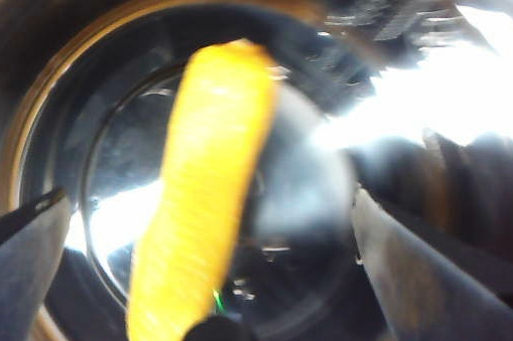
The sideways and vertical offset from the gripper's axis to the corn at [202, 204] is 3 millimetres to the left and 23 millimetres down.
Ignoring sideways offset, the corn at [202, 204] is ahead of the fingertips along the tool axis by 33 millimetres.
